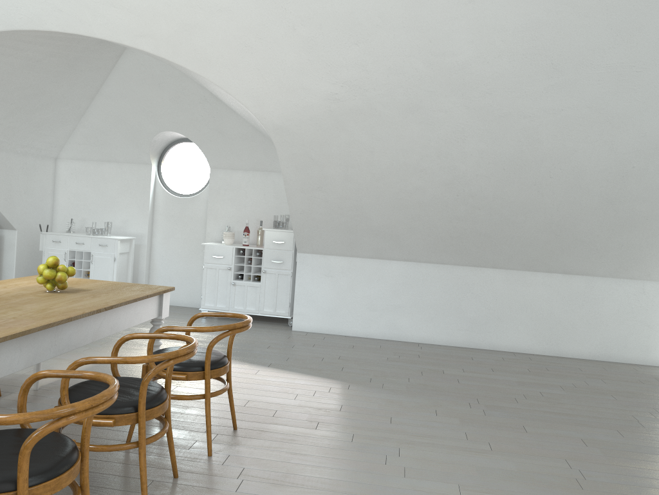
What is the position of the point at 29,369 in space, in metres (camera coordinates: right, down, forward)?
(-2.34, 1.09, 4.46)

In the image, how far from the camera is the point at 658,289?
6130 millimetres

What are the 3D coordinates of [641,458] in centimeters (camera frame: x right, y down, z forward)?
(194, 141, 354)

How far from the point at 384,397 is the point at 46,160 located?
571cm

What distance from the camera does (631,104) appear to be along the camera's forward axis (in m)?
4.28

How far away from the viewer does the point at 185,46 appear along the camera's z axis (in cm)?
441

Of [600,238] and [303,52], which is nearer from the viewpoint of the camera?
[303,52]

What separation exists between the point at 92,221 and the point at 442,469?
6.13 metres

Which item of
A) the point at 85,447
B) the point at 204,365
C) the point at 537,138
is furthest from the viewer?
the point at 537,138

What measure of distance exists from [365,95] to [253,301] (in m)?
3.30

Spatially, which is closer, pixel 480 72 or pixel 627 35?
pixel 627 35

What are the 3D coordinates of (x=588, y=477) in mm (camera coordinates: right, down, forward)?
(1455, 1388, 3204)

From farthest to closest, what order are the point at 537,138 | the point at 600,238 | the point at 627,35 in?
the point at 600,238, the point at 537,138, the point at 627,35

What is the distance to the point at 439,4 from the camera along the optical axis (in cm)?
383

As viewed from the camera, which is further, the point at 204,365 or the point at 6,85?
the point at 6,85

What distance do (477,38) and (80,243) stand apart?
17.4 feet

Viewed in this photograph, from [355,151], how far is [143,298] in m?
2.41

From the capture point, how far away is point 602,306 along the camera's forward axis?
6.20 meters

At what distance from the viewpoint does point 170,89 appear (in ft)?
21.7

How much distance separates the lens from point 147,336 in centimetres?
288

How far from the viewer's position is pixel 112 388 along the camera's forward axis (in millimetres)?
1932

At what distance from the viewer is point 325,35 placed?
4156mm

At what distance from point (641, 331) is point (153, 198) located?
6.15m
